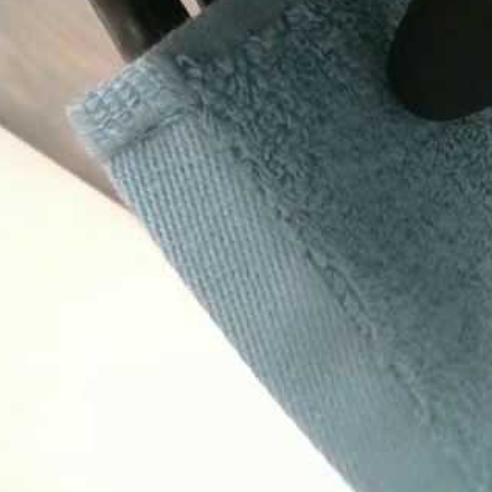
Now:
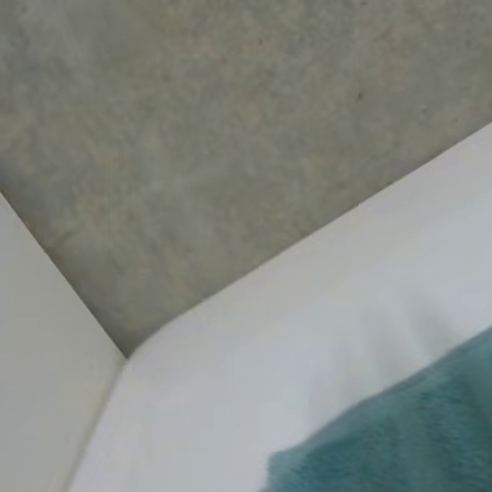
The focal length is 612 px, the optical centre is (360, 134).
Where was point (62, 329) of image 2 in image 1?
[120, 238]
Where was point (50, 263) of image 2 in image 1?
[81, 182]
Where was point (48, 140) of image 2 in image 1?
[31, 62]
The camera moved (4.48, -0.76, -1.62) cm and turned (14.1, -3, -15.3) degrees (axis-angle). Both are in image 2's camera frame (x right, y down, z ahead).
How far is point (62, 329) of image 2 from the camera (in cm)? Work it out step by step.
Same point in image 1: (120, 238)
Lens distortion: small
With the camera's turn undone = (120, 238) rotated by (-14.1, 3, 15.3) degrees = (103, 329)
Shift in x = 103 − 62 = 41 px
Pixels from centre = 103 − 360 = -257 px
Depth = (focal length × move right − pixels from centre × move ahead) ÷ shift = (612 × 4.48 − (-257) × (-1.62)) ÷ 41 = (2741.76 − 416.34) ÷ 41 = 2325.42 ÷ 41 = 56.7 cm
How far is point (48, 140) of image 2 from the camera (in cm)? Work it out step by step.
Same point in image 1: (31, 62)
Lens distortion: small
With the camera's turn undone = (31, 62) rotated by (-14.1, 3, 15.3) degrees = (85, 134)
Shift in x = 85 − 48 = 37 px
Pixels from centre = 85 − 360 = -275 px
Depth = (focal length × move right − pixels from centre × move ahead) ÷ shift = (612 × 4.48 − (-275) × (-1.62)) ÷ 37 = (2741.76 − 445.5) ÷ 37 = 2296.26 ÷ 37 = 62.1 cm
